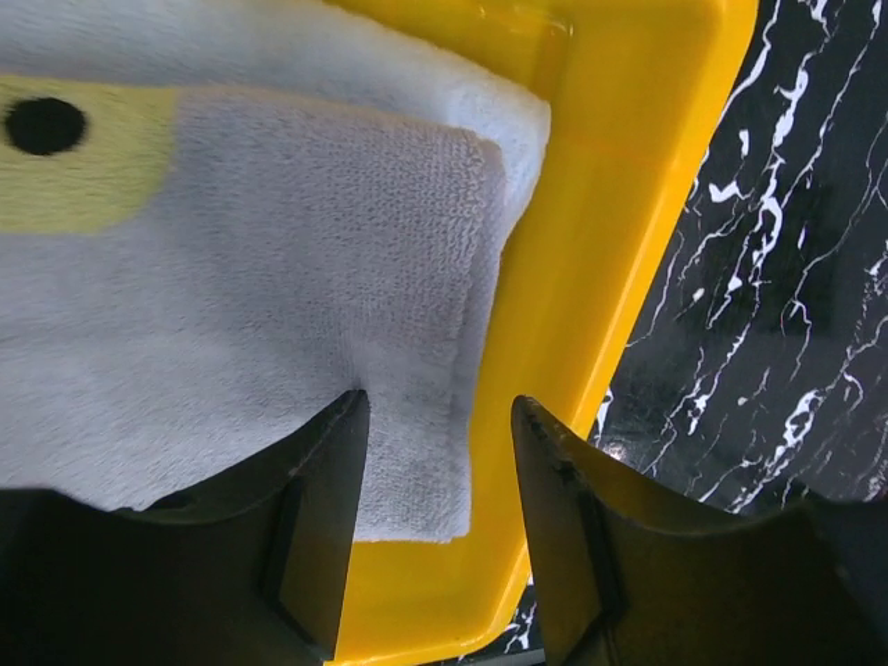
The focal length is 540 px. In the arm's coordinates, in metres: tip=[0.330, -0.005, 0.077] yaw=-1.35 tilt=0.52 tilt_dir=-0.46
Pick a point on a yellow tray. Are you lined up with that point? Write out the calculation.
Yellow tray: pixel (636, 75)
Where the gripper would land: (434, 400)
Error right in the image ~ 0.063 m
Error up in the image ~ 0.083 m
Image right, in the arm's axes = (cos(yaw), sin(yaw)) = (cos(-1.35), sin(-1.35)) = (0.219, -0.976)
Image up, in the arm's axes = (-sin(yaw), cos(yaw)) = (0.976, 0.219)
Move = error right * image right + error up * image up = 0.063 * (0.219, -0.976) + 0.083 * (0.976, 0.219) = (0.095, -0.043) m
Goal = tip + move = (0.330, -0.005) + (0.095, -0.043) = (0.425, -0.048) m
Distance to move = sqrt(0.095**2 + (-0.043)**2) = 0.104 m
Lined up (within 0.02 m)? 0.104 >= 0.02, so no
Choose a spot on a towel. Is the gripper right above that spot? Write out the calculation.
Towel: pixel (300, 249)
Where the gripper would land: (434, 400)
Error right in the image ~ -0.032 m
Error up in the image ~ 0.046 m
Image right, in the arm's axes = (cos(yaw), sin(yaw)) = (cos(-1.35), sin(-1.35)) = (0.219, -0.976)
Image up, in the arm's axes = (-sin(yaw), cos(yaw)) = (0.976, 0.219)
Move = error right * image right + error up * image up = -0.032 * (0.219, -0.976) + 0.046 * (0.976, 0.219) = (0.038, 0.041) m
Goal = tip + move = (0.330, -0.005) + (0.038, 0.041) = (0.368, 0.036) m
Distance to move = sqrt(0.038**2 + 0.041**2) = 0.056 m
Lined up (within 0.02 m)? 0.056 >= 0.02, so no
